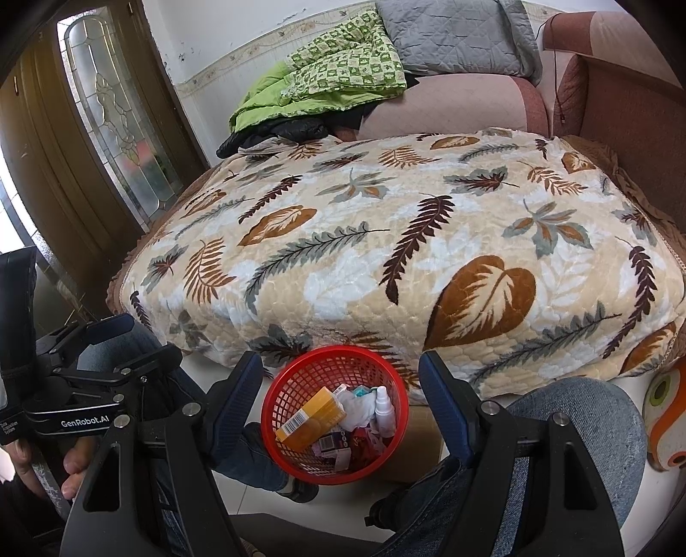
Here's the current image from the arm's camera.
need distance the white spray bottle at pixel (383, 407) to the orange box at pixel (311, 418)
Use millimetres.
110 mm.
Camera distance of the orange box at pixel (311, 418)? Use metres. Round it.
0.34 m.
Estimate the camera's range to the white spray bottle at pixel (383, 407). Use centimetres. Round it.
37 cm.
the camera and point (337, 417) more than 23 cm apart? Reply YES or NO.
YES.
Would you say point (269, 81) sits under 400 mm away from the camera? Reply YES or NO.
NO.
